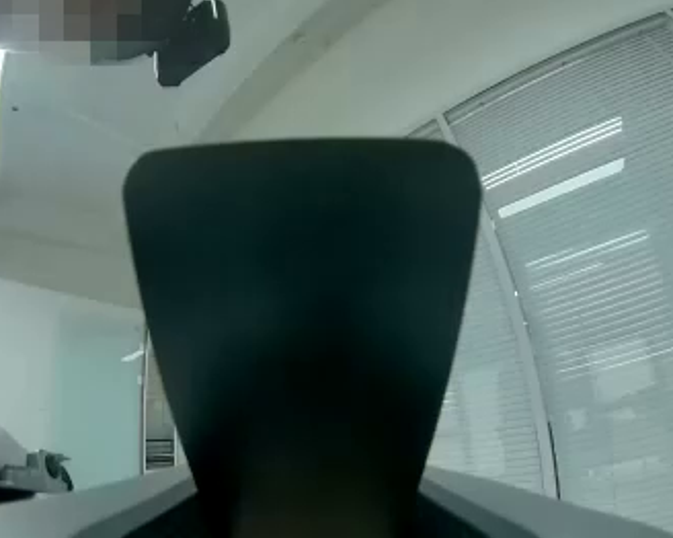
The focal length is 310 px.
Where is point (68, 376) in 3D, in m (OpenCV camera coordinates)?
(-2.281, 0.843, 2.001)

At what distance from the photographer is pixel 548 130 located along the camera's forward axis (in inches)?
36.35

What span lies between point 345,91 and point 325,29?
51.2cm

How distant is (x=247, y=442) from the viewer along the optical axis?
0.067 m

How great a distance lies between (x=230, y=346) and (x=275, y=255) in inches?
0.88

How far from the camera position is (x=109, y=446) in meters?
1.988

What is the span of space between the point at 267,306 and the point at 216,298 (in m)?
0.011

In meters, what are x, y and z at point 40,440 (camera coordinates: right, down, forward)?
(-2.329, 1.255, 1.584)

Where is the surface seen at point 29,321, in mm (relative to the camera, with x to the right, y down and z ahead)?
(-2592, 346, 1919)

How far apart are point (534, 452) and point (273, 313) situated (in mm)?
965

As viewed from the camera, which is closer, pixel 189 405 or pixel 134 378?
pixel 189 405

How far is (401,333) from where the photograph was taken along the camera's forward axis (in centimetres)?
6.3

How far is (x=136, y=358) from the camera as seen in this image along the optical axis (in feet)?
8.400

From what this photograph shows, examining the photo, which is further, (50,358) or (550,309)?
(50,358)

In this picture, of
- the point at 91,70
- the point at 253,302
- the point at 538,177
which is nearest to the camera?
the point at 253,302

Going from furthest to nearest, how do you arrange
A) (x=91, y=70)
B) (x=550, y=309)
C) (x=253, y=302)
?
(x=91, y=70) → (x=550, y=309) → (x=253, y=302)

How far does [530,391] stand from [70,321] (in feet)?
10.711

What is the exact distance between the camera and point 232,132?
2.343 metres

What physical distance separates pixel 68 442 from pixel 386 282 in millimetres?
3063

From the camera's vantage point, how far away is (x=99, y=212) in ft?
8.931

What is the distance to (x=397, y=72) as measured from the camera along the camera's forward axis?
1.452 m

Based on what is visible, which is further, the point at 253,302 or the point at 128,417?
the point at 128,417

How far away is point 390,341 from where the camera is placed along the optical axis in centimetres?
6.4
